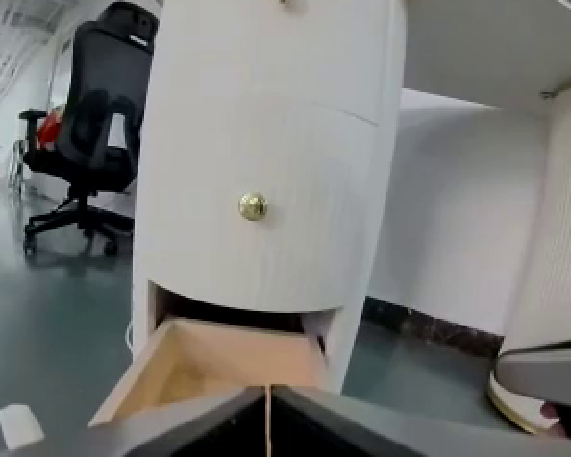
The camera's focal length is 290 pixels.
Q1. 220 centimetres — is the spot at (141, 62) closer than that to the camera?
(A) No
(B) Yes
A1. (B)

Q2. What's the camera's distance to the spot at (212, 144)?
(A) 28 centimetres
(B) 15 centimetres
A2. (A)

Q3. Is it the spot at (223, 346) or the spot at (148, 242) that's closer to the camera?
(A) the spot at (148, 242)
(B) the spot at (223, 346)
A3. (A)

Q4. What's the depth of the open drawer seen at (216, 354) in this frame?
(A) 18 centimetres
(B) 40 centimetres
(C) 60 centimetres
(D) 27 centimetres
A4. (B)

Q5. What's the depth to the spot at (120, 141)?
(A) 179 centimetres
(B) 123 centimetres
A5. (B)

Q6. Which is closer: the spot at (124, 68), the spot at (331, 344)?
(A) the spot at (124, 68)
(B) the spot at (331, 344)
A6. (B)

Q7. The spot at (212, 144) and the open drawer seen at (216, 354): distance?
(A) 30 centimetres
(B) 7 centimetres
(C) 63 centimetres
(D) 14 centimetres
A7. (A)

